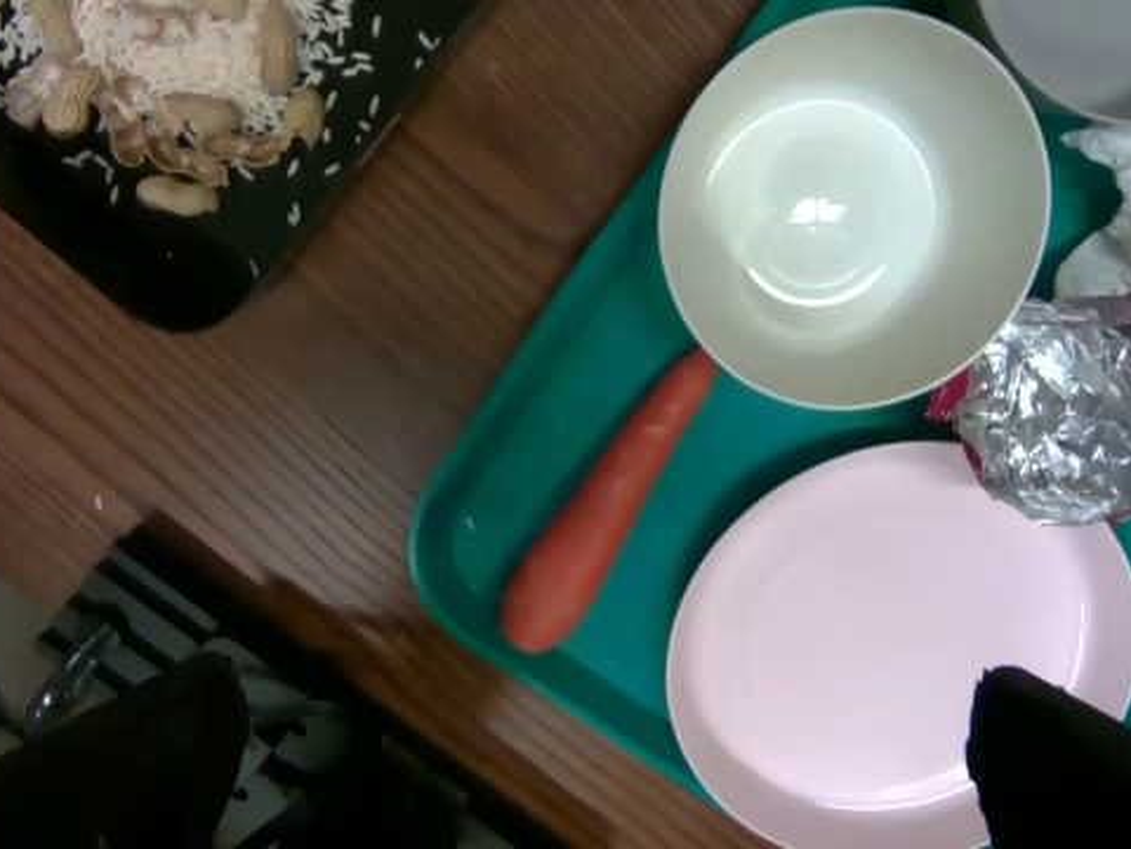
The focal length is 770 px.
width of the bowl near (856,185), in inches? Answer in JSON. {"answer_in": 4.7}
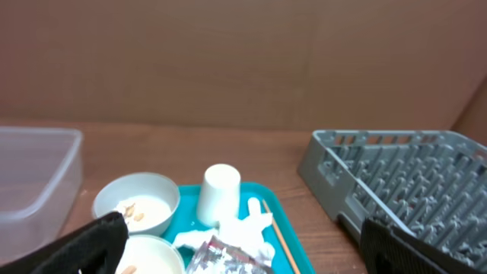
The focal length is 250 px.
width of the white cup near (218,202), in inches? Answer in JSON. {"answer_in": 2.5}
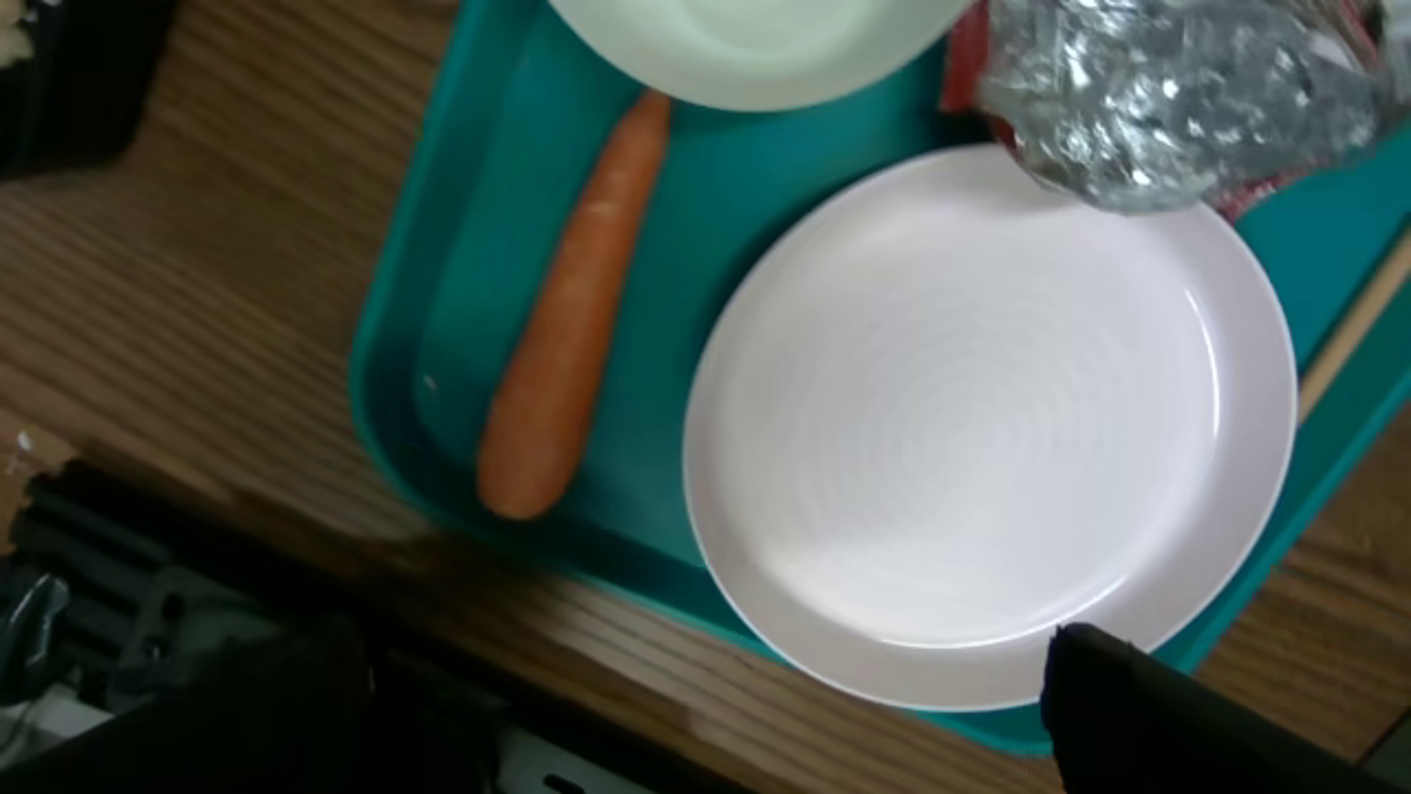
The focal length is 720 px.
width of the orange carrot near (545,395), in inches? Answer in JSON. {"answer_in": 0.9}
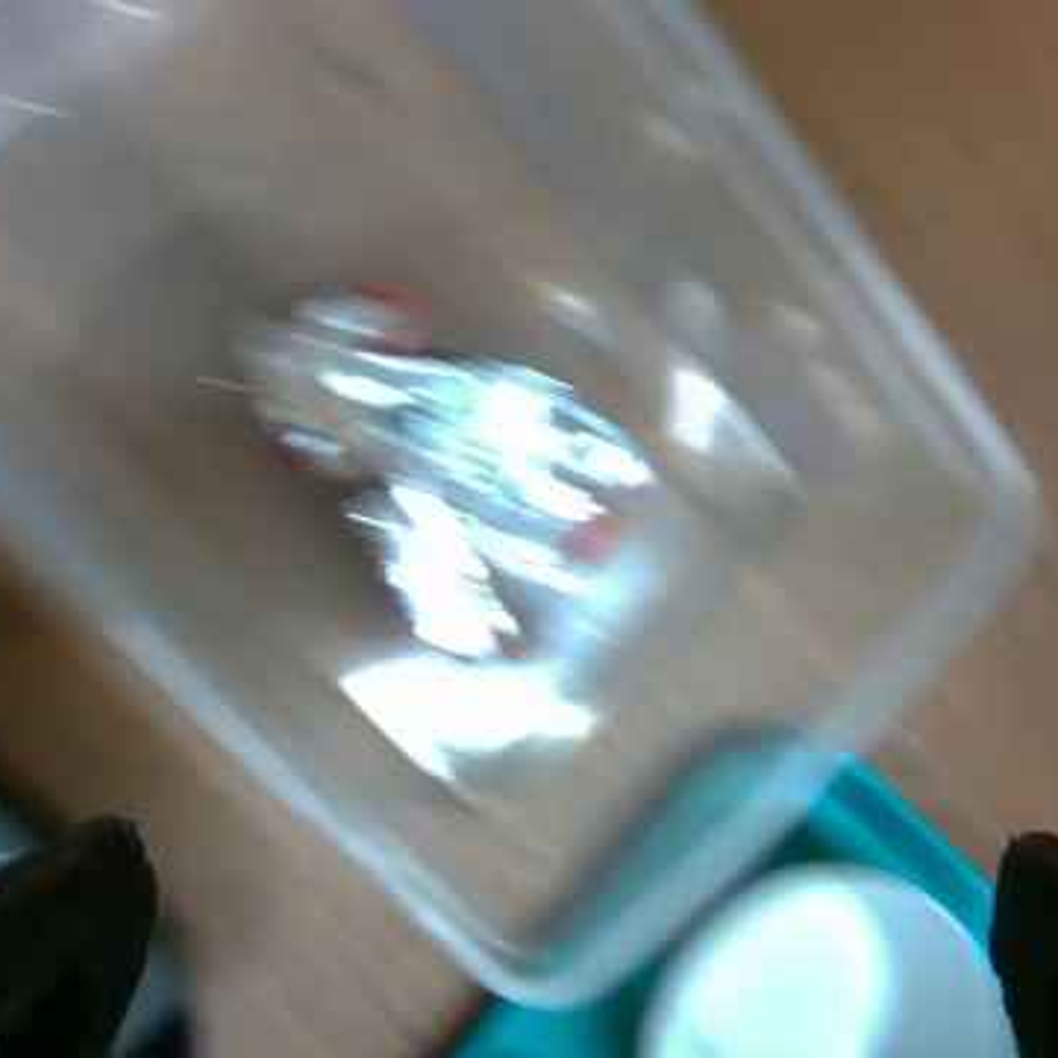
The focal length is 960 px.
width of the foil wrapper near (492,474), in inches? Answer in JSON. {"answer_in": 3.0}
